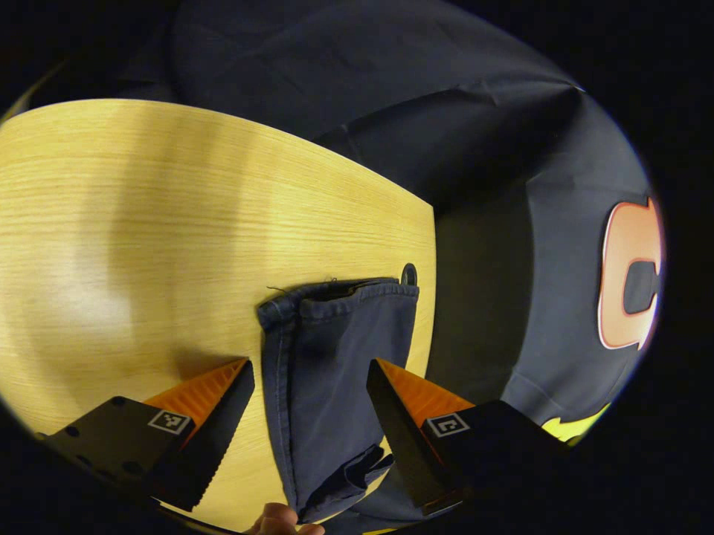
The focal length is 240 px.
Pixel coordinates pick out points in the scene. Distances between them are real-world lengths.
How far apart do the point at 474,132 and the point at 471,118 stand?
3.3cm

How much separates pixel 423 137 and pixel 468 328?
401 mm

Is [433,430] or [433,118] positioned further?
[433,118]

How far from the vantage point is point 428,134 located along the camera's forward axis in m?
0.374

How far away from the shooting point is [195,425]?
54mm

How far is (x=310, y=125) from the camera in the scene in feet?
1.386

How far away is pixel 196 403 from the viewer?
6.8 centimetres

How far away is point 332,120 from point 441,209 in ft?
1.024

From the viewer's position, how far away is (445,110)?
1.080ft

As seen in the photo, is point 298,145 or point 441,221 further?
point 441,221

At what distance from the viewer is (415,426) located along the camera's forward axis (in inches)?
2.79

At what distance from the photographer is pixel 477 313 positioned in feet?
1.177

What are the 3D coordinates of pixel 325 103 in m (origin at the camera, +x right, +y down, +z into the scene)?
(-0.047, -0.386, 0.380)

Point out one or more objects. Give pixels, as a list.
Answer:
- pale yellow table (141, 223)
- jeans (331, 371)
- wooden table (104, 238)

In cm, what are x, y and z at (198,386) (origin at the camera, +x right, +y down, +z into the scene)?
(-7.5, 6.8, 8.4)

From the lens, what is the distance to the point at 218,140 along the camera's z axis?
129 millimetres

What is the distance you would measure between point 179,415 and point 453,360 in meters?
0.434

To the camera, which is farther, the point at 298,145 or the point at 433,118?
the point at 433,118
